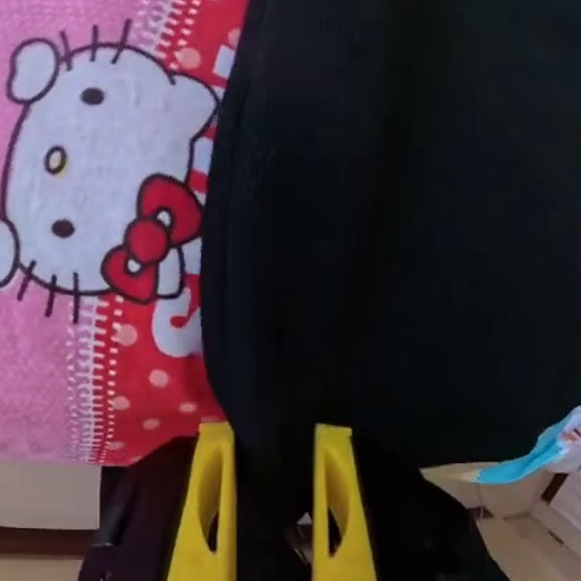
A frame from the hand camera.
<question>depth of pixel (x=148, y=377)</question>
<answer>About 0.136 m.</answer>
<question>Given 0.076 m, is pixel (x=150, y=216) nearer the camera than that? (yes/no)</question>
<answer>No.</answer>
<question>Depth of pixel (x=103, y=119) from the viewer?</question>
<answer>It's 0.110 m away.</answer>
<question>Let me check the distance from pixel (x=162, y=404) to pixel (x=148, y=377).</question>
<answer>I get 0.014 m.</answer>
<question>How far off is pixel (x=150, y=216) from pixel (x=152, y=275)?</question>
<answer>0.020 m or so.</answer>
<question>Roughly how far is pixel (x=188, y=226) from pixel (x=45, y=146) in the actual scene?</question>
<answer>Around 0.055 m, point to point.</answer>
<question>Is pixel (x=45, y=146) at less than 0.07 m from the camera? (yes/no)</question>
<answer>No.</answer>
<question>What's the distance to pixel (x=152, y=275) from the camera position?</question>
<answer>0.127 m, roughly.</answer>
